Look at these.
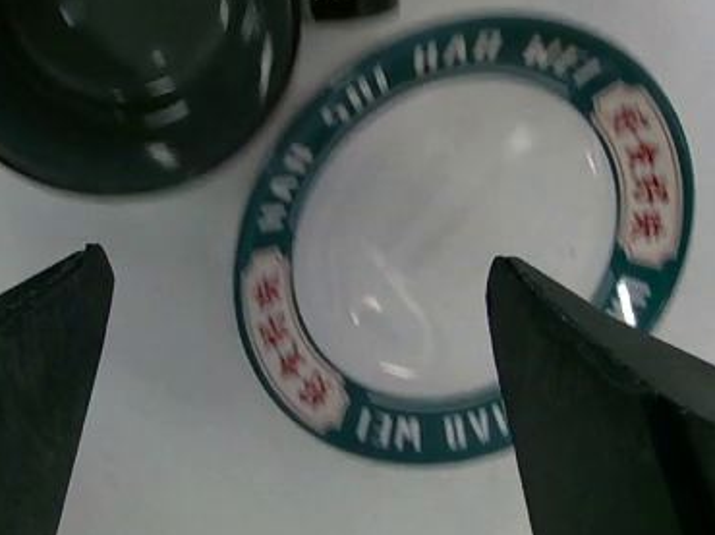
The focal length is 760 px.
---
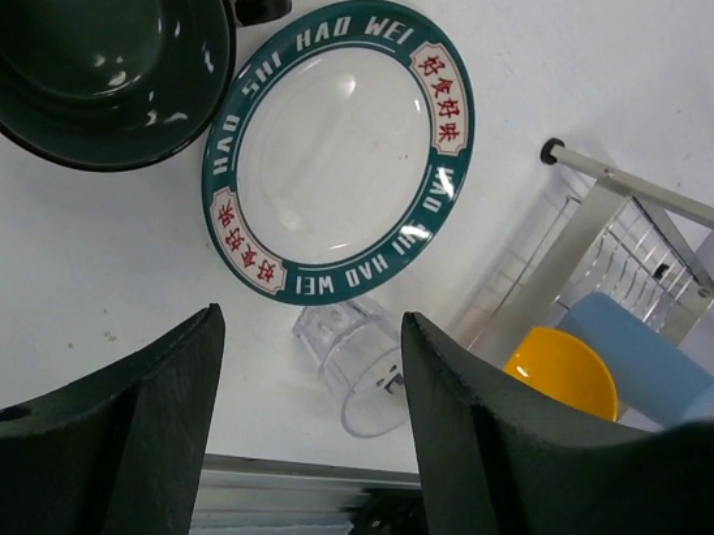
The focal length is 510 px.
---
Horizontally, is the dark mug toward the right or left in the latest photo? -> left
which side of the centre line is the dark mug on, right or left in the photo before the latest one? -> left
